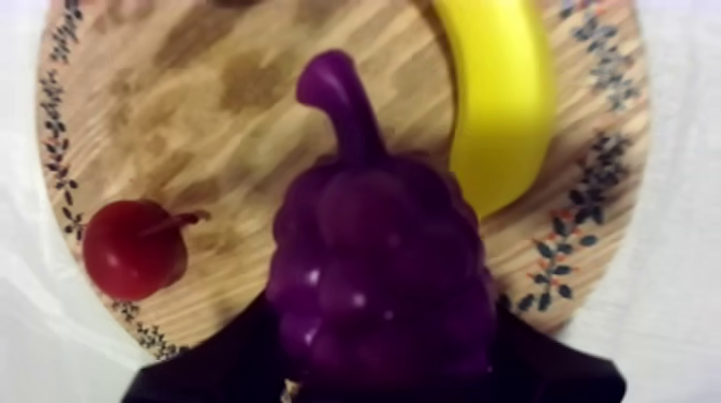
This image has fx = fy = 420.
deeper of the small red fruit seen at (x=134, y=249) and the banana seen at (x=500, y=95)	The small red fruit.
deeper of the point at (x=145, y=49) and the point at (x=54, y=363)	The point at (x=54, y=363).
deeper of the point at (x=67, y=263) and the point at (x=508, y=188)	The point at (x=67, y=263).
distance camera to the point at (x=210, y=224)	20.2 centimeters.
